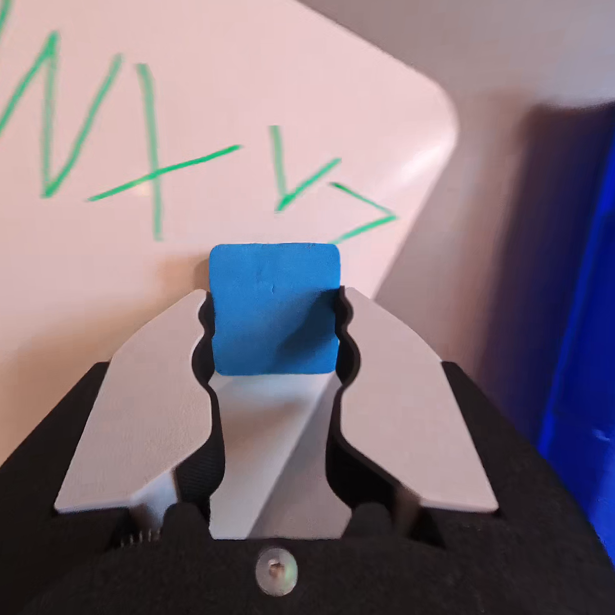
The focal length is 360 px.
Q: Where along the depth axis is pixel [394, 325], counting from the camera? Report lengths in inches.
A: Somewhere near 4.3 in.
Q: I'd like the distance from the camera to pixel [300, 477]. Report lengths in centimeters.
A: It's 16.9 cm away.
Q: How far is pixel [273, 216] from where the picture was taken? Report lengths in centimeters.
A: Close to 15.3 cm.
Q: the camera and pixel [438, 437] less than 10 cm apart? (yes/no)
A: Yes
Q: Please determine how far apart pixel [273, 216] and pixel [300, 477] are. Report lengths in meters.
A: Just about 0.120 m.
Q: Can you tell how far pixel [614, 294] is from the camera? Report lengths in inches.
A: Depth: 5.4 in.
